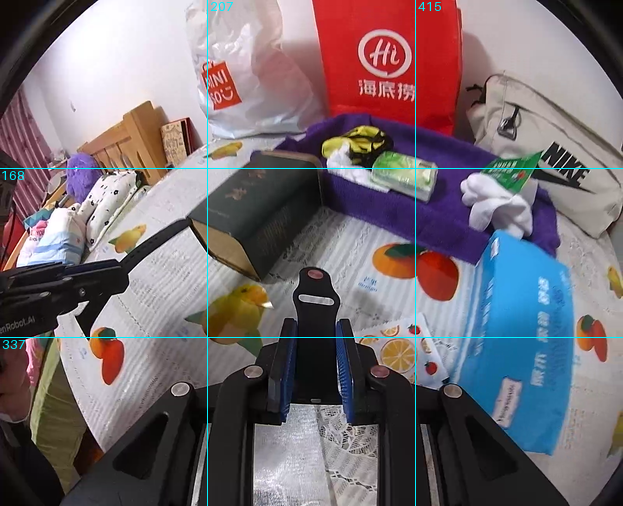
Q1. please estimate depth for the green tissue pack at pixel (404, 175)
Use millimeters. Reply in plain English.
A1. Around 243 mm.

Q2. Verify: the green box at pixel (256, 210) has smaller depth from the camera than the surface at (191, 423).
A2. No

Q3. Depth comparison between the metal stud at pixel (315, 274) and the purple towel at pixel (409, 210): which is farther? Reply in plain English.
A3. The purple towel is the more distant one.

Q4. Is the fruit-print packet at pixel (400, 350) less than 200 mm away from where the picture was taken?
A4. Yes

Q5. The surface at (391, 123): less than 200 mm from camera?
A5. No

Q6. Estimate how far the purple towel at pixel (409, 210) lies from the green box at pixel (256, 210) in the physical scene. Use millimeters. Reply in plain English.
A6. That's roughly 133 mm.

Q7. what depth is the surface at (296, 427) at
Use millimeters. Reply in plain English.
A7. Roughly 136 mm.

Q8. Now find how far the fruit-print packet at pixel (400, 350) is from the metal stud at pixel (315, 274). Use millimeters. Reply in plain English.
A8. ~83 mm

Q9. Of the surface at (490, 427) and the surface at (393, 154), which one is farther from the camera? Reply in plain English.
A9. The surface at (393, 154) is further away.

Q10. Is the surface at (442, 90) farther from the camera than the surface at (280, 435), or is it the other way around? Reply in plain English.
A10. The surface at (442, 90), by depth.

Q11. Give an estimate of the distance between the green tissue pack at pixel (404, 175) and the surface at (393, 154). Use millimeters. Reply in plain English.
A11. Approximately 48 mm.

